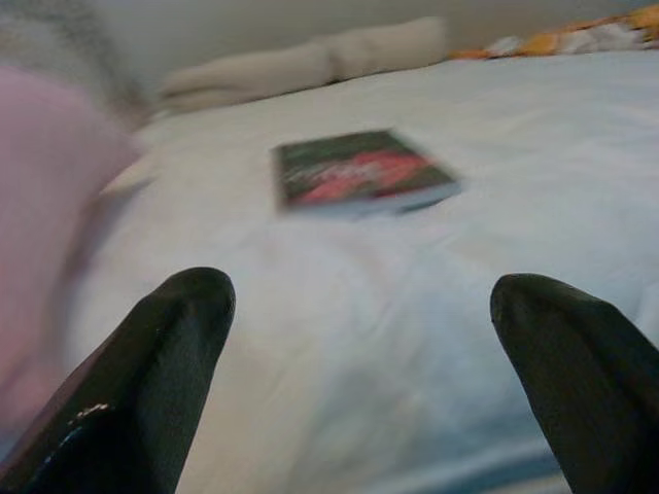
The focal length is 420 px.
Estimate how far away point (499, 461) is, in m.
0.207
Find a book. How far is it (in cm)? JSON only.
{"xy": [365, 172], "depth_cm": 38.4}
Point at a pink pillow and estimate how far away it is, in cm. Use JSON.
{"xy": [63, 151], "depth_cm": 30.8}
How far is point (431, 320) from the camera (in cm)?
22.6
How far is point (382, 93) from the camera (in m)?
0.857
